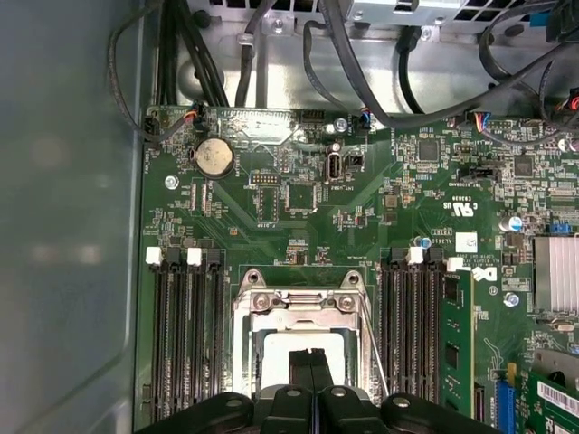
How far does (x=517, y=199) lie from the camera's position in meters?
0.21

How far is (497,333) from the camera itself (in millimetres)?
204

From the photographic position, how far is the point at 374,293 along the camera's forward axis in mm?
200

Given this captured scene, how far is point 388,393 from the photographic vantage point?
0.641 ft

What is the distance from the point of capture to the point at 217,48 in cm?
22.2

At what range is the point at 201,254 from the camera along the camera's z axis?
0.18 metres

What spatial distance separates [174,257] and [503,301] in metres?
0.18

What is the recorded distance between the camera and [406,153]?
20.8cm

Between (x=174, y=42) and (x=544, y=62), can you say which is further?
(x=174, y=42)

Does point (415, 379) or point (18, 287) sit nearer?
point (18, 287)

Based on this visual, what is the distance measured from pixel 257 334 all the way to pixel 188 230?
0.07 metres

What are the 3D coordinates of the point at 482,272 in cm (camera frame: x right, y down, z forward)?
(11.2, 3.0, 20.6)

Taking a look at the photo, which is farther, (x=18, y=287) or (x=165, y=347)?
(x=165, y=347)

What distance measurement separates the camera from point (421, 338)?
0.20 m

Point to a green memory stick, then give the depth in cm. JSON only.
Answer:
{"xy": [452, 344], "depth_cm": 18.5}

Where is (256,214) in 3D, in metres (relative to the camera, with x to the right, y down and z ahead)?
(-0.017, -0.003, 0.201)

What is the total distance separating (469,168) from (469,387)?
0.377 ft

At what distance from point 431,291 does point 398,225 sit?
0.04m
